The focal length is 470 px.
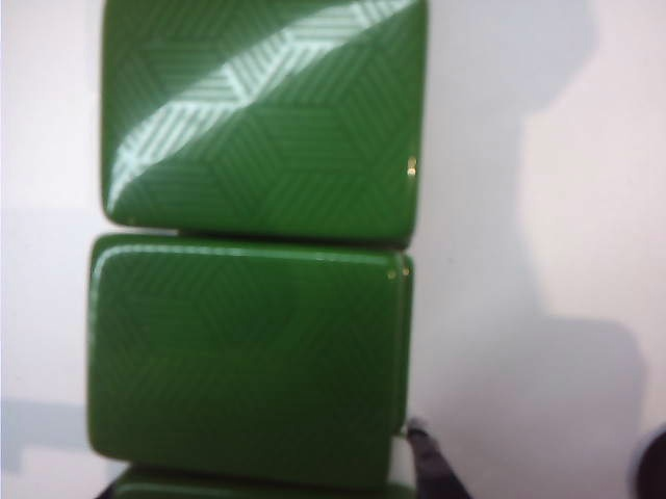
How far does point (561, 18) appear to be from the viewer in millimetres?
97

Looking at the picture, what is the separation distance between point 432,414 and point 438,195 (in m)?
0.05

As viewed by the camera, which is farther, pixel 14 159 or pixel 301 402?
pixel 14 159

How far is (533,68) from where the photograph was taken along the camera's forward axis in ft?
0.32

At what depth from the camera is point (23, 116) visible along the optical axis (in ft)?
0.36

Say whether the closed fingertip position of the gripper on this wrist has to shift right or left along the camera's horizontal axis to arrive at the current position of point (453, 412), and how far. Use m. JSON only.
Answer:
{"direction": "right", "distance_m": 0.034}

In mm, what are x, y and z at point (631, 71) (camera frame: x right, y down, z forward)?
(59, -37, 96)

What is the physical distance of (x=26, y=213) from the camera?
4.44 inches

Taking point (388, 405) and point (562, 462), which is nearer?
point (388, 405)

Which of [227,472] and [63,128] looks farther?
[63,128]

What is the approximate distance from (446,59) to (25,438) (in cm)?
13.4

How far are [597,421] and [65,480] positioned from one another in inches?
4.93

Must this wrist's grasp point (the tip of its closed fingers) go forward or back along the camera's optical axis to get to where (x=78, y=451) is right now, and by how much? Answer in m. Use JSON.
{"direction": "forward", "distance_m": 0.020}

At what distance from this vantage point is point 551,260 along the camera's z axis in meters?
0.10

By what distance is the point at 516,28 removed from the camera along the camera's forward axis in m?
0.10

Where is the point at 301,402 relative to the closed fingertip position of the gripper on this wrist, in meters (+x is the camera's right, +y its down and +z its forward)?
(0.004, -0.018, -0.033)

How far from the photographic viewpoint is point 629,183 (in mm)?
98

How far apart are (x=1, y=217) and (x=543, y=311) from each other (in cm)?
12.7

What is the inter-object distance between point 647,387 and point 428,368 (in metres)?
0.05

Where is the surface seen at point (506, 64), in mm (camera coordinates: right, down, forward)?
(34, -39, 99)

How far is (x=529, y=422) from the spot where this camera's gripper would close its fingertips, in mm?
51

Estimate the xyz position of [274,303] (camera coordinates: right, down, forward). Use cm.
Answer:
(-0.9, 0.7, 6.2)

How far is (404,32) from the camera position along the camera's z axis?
0.06m

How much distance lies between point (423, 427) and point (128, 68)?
3.53 inches

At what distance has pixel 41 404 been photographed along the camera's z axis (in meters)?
0.12
